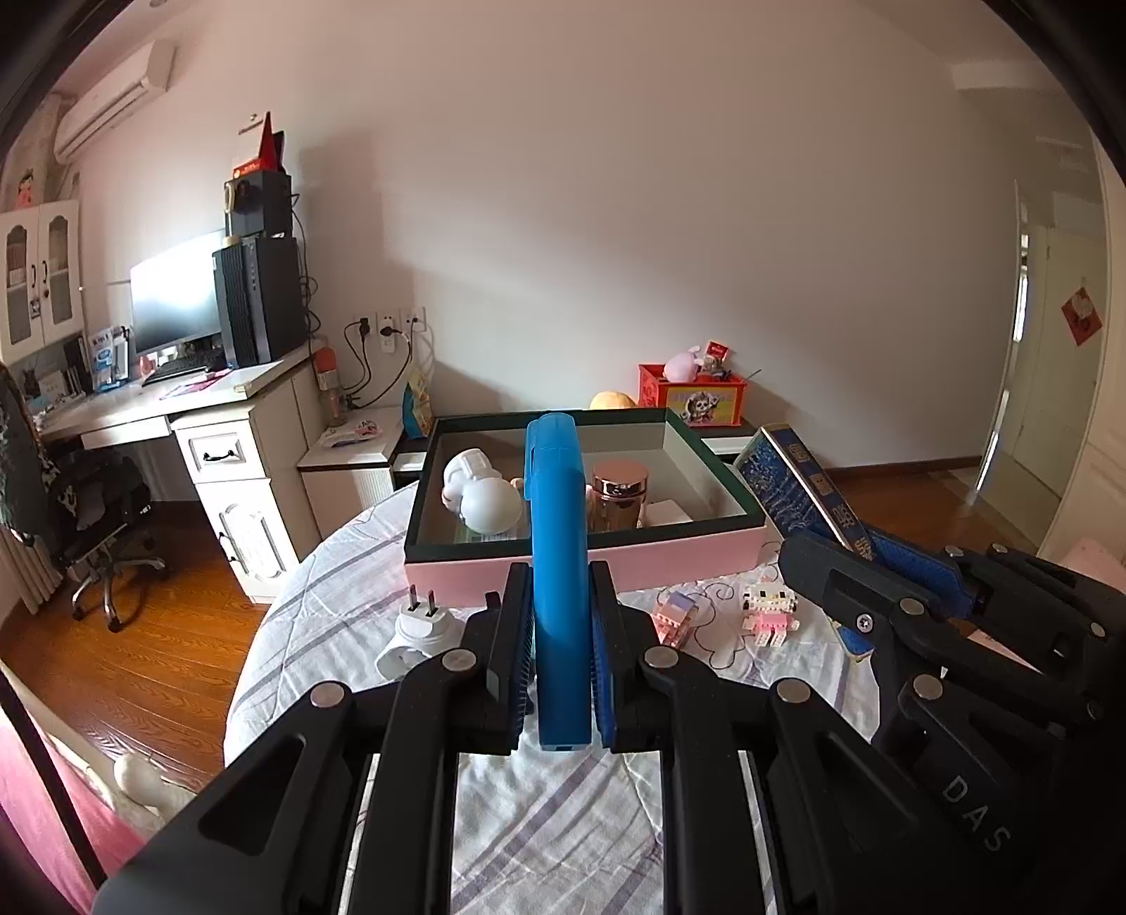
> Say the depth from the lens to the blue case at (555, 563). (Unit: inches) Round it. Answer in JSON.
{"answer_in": 4}
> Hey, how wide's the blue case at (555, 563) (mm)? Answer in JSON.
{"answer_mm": 13}
